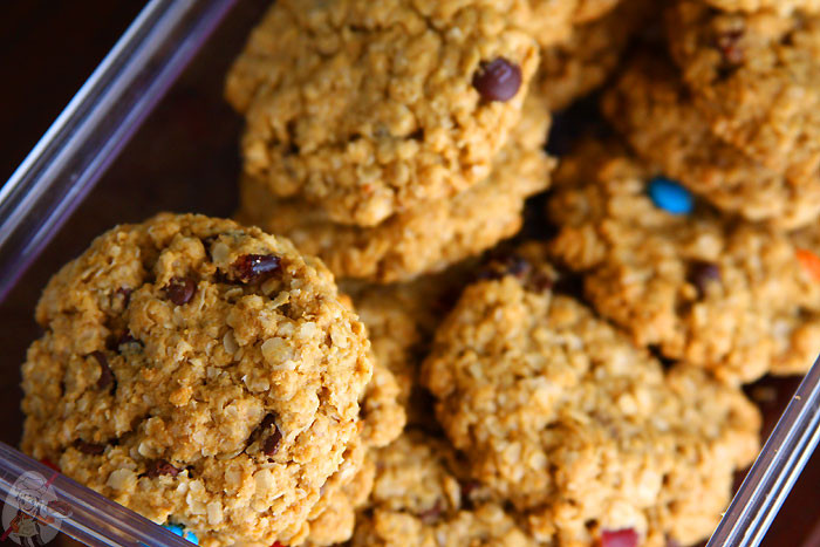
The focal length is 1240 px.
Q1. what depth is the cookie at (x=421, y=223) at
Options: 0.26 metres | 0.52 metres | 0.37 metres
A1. 0.26 metres

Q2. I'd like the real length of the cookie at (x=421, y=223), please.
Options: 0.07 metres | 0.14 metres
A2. 0.07 metres

